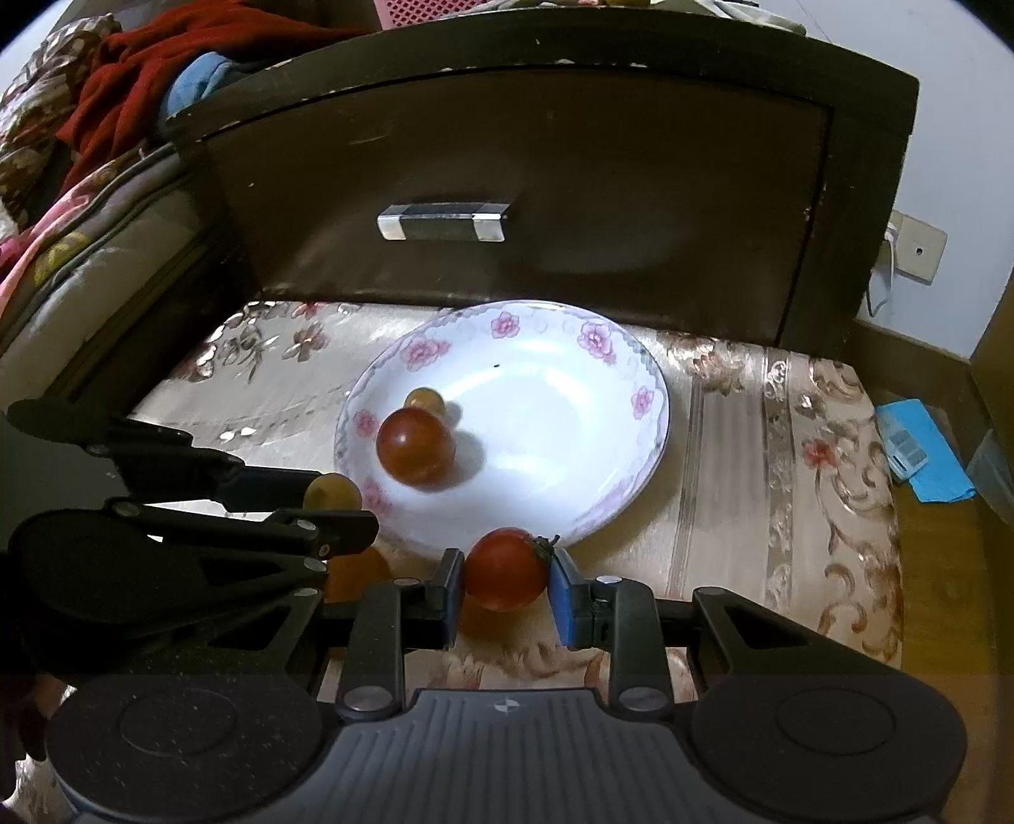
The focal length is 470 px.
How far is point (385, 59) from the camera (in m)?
0.200
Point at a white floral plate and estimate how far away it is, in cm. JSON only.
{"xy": [558, 404], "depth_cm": 27.6}
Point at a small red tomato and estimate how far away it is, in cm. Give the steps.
Position in the image: (508, 561)
Edges: (499, 611), (516, 528)
Apparent size = sqrt((516 - 499)^2 + (611 - 528)^2) = 85 px
Actual size: about 2.6 cm
Distance from the camera = focal length * actual size / apparent size = 470 * 2.6 / 85 = 14.4 cm
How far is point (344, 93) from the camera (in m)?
0.225
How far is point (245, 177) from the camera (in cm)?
29.7
